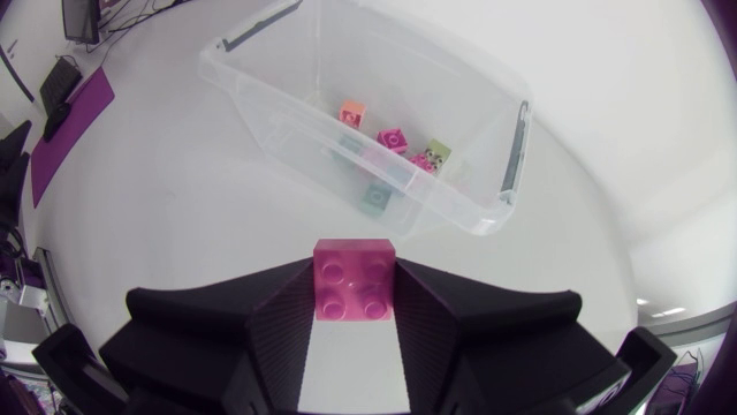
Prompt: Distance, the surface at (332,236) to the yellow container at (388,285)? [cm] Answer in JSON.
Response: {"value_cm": null}

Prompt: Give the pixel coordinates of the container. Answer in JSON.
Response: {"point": [506, 161]}

